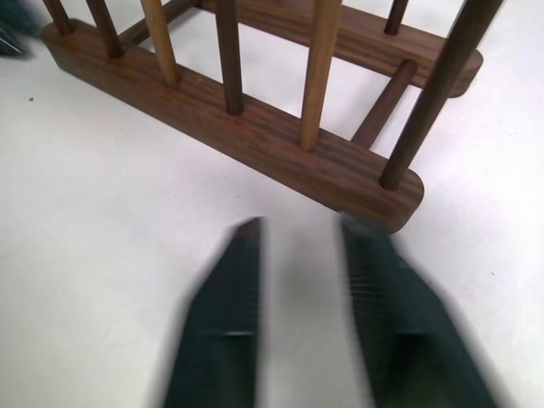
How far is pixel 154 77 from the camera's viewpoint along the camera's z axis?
0.562 feet

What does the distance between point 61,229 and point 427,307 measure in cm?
14.5

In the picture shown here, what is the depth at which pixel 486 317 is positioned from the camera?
5.00 inches

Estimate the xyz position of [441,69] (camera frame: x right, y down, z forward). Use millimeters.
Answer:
(45, -36, 91)

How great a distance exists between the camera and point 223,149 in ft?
0.55

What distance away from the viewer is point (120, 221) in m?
0.15

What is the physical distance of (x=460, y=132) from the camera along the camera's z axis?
0.576 ft

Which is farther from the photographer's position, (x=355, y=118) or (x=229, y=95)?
(x=355, y=118)

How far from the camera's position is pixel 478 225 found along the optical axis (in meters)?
0.15

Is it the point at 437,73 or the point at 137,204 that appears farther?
the point at 137,204

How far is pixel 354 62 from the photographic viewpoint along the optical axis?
0.680 feet

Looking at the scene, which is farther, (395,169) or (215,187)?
(215,187)

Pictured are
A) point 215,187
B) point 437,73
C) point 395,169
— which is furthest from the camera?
point 215,187

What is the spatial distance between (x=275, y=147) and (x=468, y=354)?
106mm

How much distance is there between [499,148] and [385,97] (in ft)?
0.20

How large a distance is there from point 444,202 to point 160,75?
14.8cm

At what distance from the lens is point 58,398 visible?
114mm

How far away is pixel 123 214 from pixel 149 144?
0.137 feet

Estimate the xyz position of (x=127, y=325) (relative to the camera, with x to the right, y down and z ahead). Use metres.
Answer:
(-0.054, 0.045, 0.126)

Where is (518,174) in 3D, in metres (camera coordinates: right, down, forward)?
(0.115, -0.014, 0.161)

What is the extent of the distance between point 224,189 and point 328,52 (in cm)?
7.6

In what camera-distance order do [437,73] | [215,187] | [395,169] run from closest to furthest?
[437,73]
[395,169]
[215,187]

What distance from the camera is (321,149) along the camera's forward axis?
146 mm
